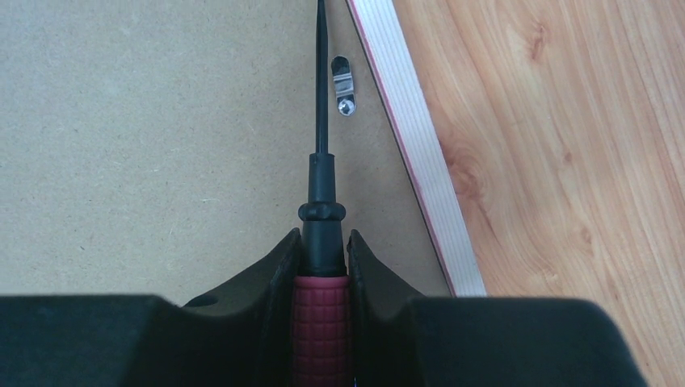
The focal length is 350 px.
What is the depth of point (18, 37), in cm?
13.5
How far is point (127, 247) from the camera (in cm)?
15.4
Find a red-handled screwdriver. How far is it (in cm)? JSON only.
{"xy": [321, 334], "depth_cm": 10.5}
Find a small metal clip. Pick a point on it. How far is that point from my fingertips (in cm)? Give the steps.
Where the fingertips would meet: pixel (325, 237), depth ≈ 14.9 cm
Small metal clip: pixel (343, 85), depth ≈ 14.4 cm
Ahead = object depth - fingertip depth = 14.4 - 14.9 = -0.5 cm
Right of the fingertips ≈ 0.8 cm
Down from the fingertips ≈ -6.4 cm
Straight-line distance = sqrt(ahead^2 + right^2 + down^2) = sqrt((-0.5)^2 + 0.8^2 + (-6.4)^2) = 6.5 cm
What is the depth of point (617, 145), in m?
0.169
